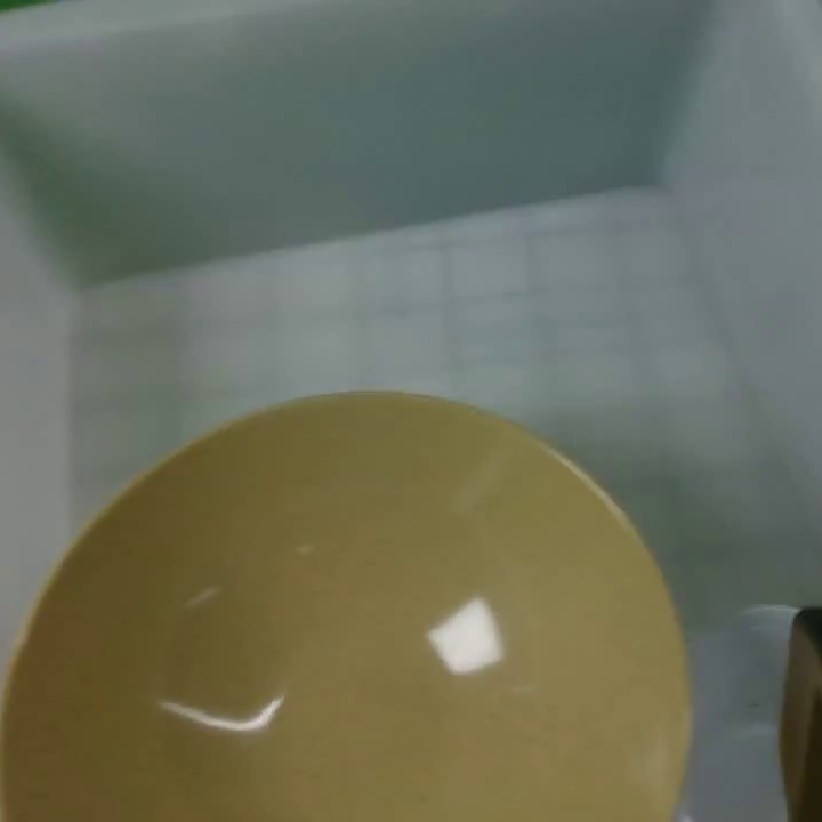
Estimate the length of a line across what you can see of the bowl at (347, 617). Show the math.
True size ≈ 21.9 cm
Opposite edges: (35, 607), (673, 607)
Size in the image = 673 - 35 = 638 px
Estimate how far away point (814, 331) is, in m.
0.471
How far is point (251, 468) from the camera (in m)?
0.397
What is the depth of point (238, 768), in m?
0.395
